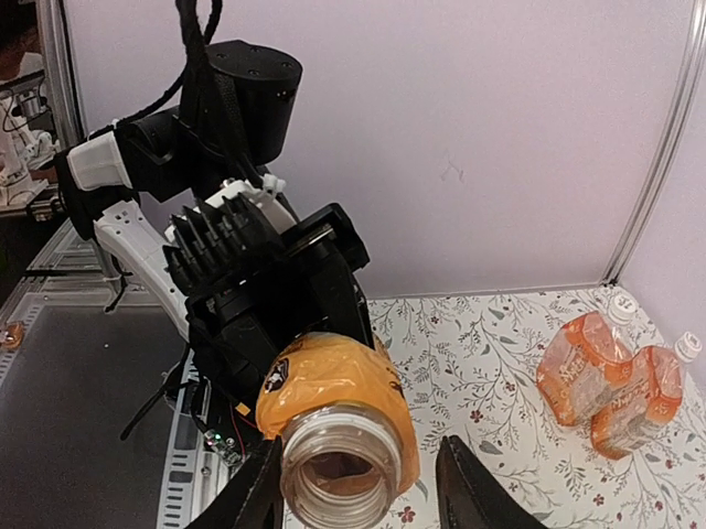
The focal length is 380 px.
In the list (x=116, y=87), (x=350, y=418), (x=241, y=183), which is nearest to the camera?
(x=350, y=418)

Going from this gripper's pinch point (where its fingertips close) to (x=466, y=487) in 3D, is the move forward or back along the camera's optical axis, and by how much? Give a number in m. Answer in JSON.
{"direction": "back", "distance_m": 0.027}

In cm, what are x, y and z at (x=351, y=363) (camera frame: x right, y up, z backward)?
(-0.1, -3.1, -11.5)

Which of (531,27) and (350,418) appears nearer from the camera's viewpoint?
(350,418)

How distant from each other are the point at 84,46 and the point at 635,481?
3.118ft

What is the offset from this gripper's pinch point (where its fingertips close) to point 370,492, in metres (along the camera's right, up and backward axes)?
(0.003, -0.007, 0.008)

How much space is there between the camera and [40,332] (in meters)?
0.49

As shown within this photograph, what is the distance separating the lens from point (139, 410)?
1.318ft

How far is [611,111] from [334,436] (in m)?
0.68

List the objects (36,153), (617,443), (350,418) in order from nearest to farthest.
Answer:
(350,418)
(617,443)
(36,153)

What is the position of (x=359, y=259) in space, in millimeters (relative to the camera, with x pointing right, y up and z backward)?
(3, 2, -223)

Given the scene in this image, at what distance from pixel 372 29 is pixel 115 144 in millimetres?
340

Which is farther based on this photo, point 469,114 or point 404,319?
point 404,319

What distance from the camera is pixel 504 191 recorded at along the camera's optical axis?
58.5cm

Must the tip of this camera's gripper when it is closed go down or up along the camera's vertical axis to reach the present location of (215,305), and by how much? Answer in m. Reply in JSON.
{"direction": "up", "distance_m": 0.030}

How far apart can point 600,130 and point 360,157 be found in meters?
0.42

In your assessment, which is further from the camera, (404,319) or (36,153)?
(36,153)

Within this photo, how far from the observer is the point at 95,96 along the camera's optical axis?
0.41 m

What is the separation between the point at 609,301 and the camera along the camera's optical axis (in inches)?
25.13

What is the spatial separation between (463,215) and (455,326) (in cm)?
18.4

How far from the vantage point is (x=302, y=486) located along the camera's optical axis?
85 millimetres

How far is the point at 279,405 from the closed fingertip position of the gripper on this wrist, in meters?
0.03

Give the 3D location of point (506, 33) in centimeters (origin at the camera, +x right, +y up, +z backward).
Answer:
(21.2, 31.9, -42.7)

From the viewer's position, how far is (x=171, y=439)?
39.2cm

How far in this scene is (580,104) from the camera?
1.627 feet

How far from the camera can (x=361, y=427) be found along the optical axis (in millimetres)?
92

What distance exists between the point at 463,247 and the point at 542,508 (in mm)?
441
